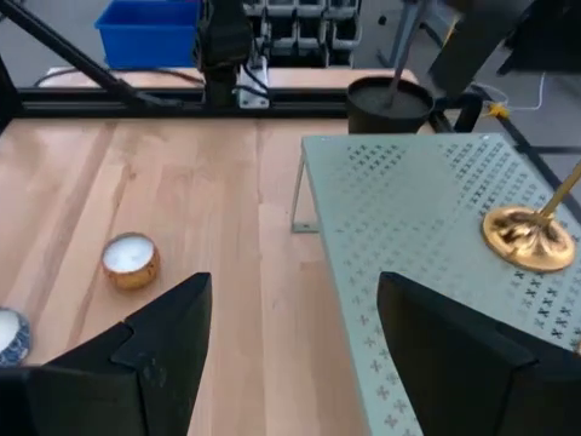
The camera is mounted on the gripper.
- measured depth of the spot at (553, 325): 282 millimeters.
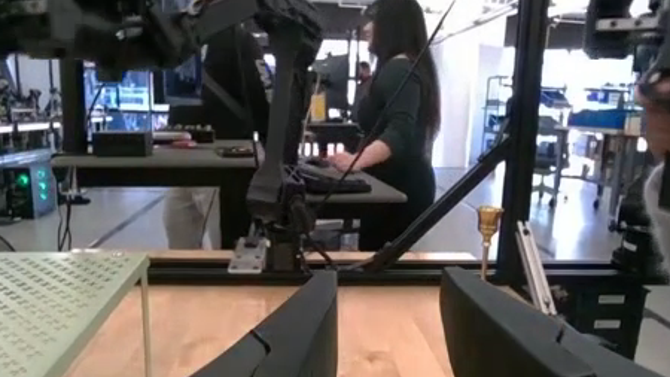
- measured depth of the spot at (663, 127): 358 millimeters.
